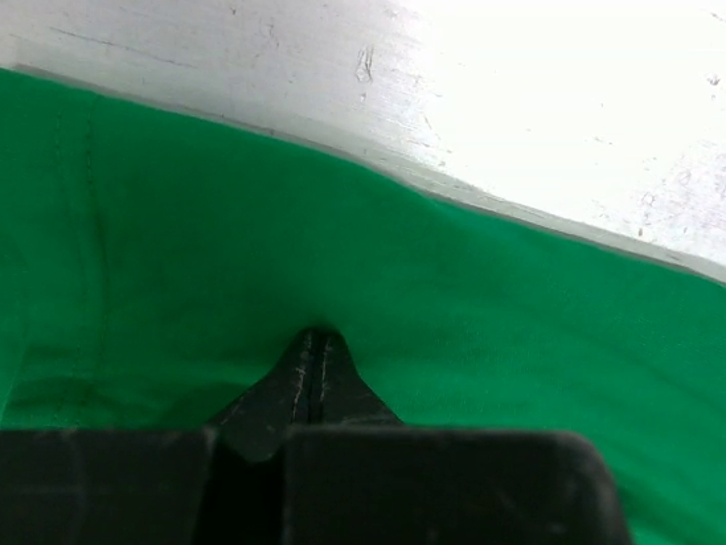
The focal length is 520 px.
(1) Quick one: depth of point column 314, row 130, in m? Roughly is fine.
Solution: That's 0.12 m.
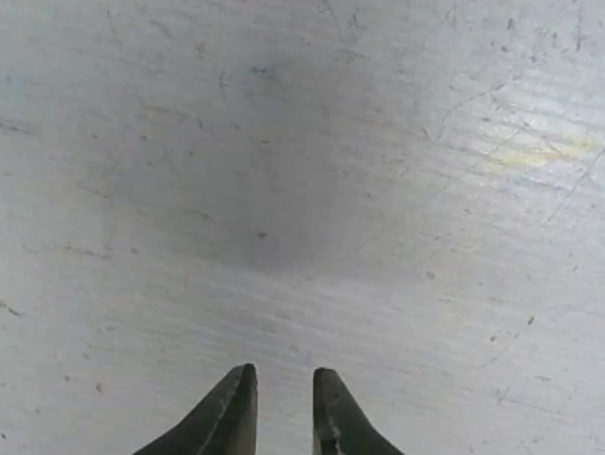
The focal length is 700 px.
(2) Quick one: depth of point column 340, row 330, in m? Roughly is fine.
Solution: That's 0.18 m.
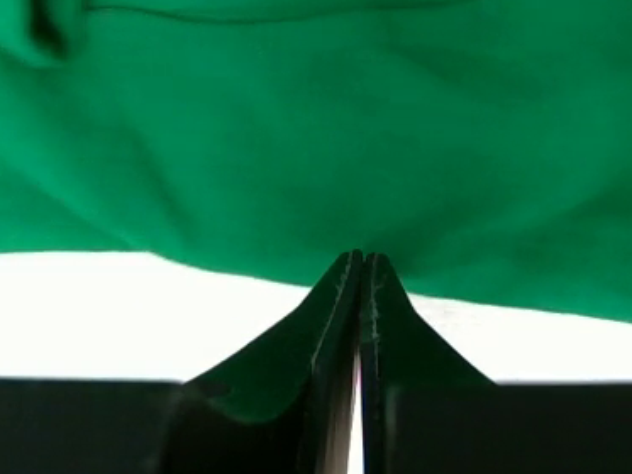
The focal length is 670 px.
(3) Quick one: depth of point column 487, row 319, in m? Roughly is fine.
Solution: That's 0.18 m.
